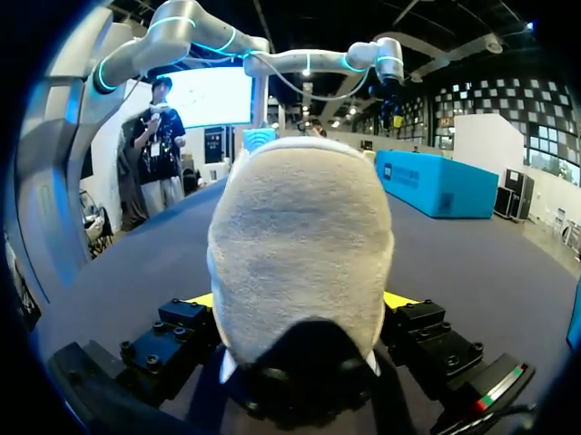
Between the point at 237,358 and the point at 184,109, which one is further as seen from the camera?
the point at 184,109

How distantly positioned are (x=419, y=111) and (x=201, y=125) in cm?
645.0

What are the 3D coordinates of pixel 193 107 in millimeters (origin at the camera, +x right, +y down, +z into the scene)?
(-1058, -1119, 1377)

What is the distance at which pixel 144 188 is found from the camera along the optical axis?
3.624 feet

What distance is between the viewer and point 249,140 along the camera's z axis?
2835 mm

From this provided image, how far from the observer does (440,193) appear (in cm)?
34.4

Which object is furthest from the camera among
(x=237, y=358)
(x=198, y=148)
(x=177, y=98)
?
(x=198, y=148)

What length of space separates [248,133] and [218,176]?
1874mm

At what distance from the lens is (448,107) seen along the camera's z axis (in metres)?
3.90

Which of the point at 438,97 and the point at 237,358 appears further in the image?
the point at 438,97

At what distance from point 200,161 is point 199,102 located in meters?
3.14

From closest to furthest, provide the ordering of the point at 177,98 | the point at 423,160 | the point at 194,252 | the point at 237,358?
the point at 237,358, the point at 194,252, the point at 423,160, the point at 177,98

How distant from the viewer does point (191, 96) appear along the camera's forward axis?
1.32 meters

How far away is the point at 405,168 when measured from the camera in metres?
0.47

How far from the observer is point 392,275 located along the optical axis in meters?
0.18

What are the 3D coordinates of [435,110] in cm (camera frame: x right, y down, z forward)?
(442.8, -378.3, 441.8)

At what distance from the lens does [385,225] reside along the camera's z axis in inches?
2.51

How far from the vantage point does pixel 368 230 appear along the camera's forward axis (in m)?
0.06

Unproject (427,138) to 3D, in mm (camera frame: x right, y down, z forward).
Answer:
(4028, -2753, 4808)

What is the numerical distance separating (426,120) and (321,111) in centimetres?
357.6

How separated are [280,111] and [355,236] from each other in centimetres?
645.6

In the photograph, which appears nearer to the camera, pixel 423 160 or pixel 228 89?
pixel 423 160

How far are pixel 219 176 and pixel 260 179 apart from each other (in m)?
4.73
